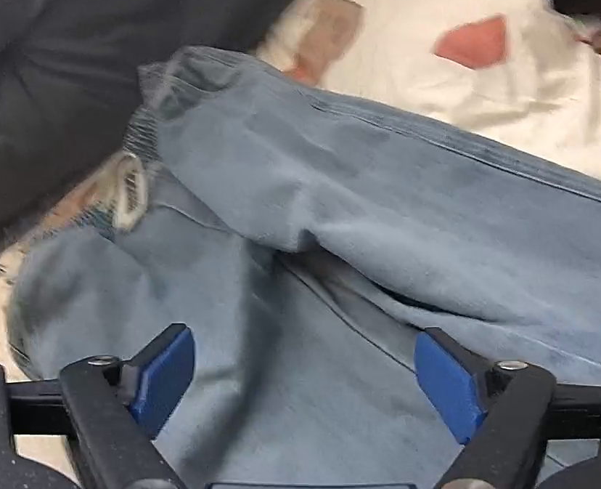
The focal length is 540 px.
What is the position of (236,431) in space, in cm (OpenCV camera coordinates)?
(-4.9, 14.3, 39.4)

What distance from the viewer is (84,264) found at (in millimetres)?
484

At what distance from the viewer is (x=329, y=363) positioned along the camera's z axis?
40.1 cm

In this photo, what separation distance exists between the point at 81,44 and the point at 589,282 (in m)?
0.577

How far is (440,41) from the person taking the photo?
19.13 inches

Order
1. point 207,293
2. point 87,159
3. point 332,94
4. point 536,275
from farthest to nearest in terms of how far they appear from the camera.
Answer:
point 87,159
point 332,94
point 207,293
point 536,275

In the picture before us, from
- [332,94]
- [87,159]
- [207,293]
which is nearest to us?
[207,293]

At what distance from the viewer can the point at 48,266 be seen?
1.585 feet

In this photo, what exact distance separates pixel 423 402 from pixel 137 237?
1.054 ft

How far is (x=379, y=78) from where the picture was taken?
20.41 inches

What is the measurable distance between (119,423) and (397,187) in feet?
1.319

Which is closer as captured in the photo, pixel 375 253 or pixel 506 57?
pixel 375 253

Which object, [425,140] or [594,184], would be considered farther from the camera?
[425,140]

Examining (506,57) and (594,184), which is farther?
(506,57)

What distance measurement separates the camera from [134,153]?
1.910ft

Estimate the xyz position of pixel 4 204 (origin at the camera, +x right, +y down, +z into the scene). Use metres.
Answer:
(-0.395, -0.048, 0.641)

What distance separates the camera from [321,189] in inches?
16.50

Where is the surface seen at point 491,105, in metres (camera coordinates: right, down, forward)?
(0.176, -0.127, 0.466)

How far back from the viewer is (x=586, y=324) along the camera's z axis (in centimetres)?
31.8

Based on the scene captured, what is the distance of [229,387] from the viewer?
1.287ft

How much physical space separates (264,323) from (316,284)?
51mm

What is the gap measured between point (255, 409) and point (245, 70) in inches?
13.84

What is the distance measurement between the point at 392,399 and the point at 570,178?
0.739 ft
